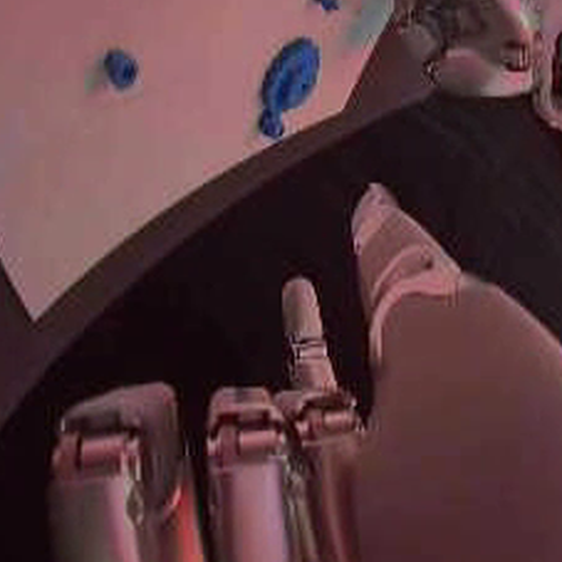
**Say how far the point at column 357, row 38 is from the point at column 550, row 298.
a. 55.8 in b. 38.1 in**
a. 55.8 in

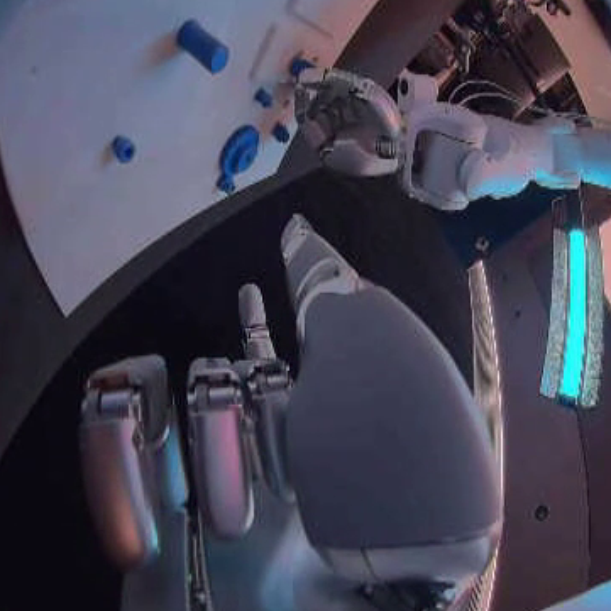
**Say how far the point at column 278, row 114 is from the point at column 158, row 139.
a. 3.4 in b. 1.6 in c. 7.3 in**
c. 7.3 in

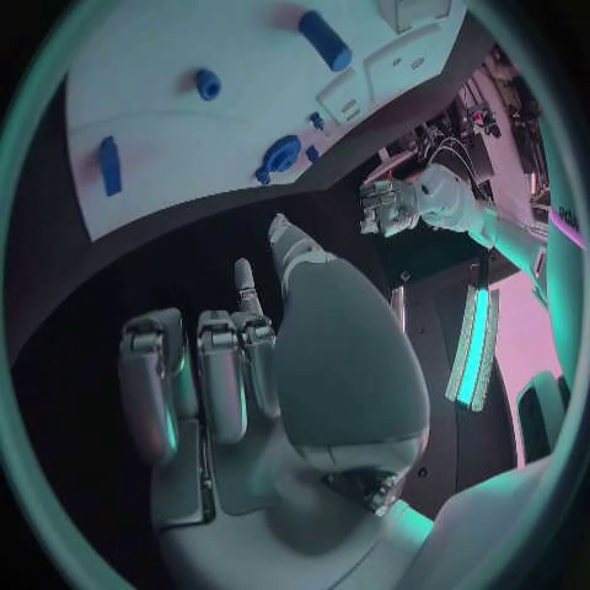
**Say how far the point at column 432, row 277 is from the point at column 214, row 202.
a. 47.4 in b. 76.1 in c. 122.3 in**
c. 122.3 in

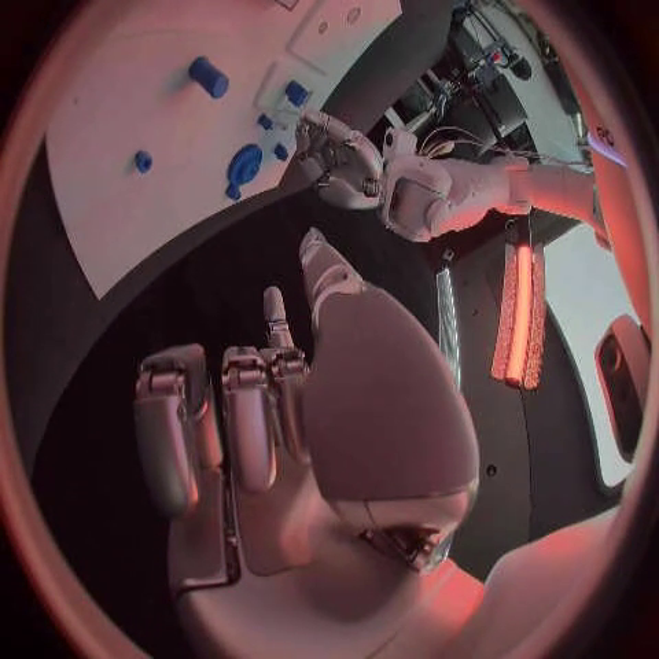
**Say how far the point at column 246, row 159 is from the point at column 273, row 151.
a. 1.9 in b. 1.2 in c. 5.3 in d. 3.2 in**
d. 3.2 in

